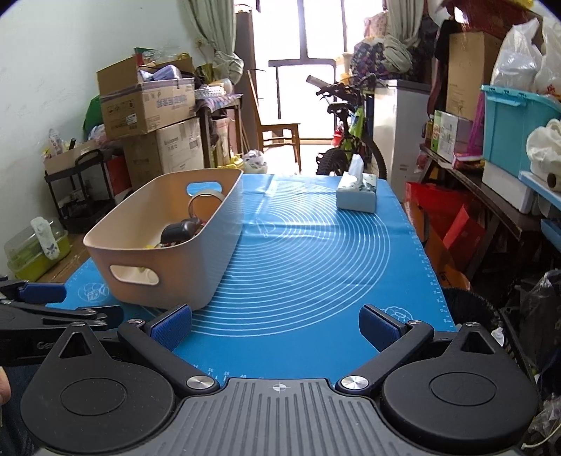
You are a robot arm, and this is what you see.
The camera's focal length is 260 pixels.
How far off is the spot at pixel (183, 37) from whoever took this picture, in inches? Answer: 62.2 inches
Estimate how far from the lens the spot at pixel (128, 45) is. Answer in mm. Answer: 1300 millimetres
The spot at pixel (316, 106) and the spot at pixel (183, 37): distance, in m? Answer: 1.921 metres
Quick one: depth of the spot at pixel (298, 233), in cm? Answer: 51.5 centimetres
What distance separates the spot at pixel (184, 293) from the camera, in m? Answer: 0.319 metres
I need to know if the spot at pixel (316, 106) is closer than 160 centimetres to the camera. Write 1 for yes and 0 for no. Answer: 0
